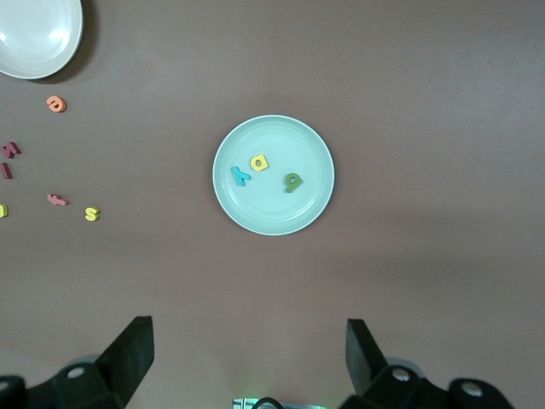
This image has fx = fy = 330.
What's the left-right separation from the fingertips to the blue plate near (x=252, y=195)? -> 2.4cm left
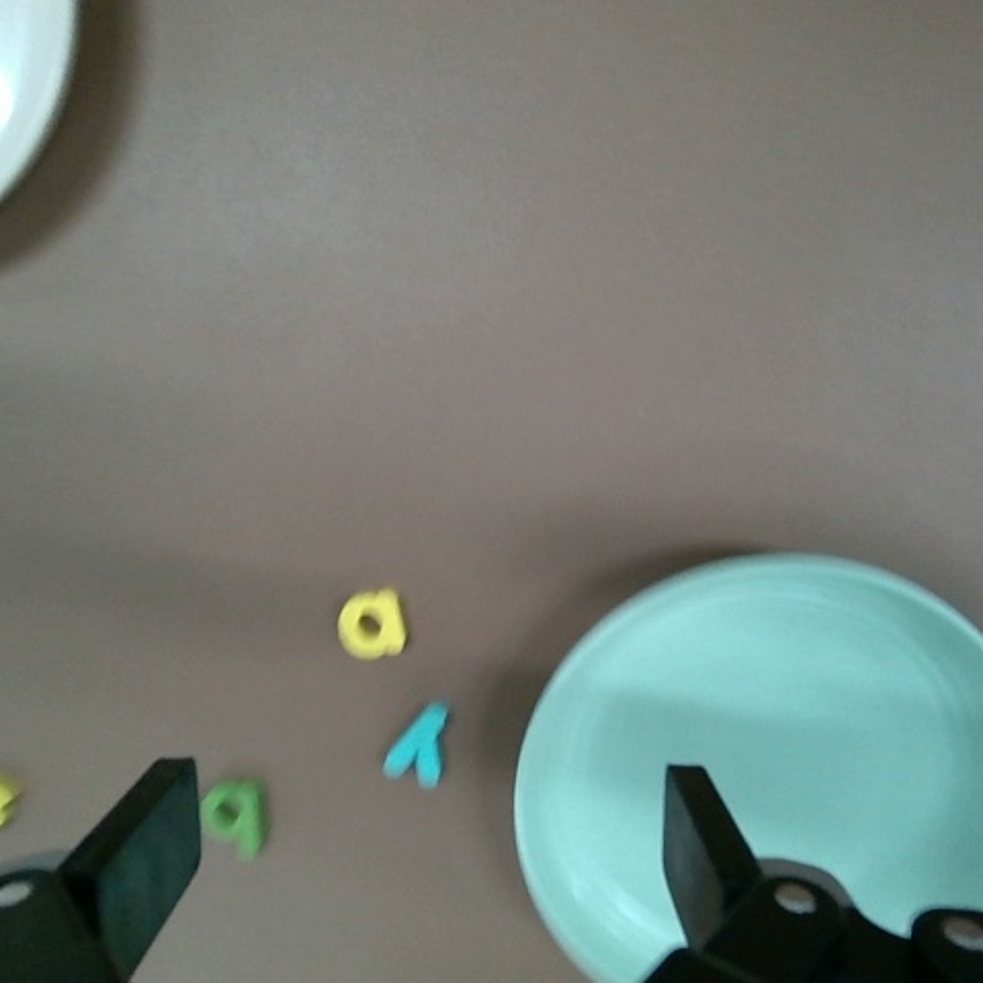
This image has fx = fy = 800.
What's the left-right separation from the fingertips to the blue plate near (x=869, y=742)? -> 16.4cm right
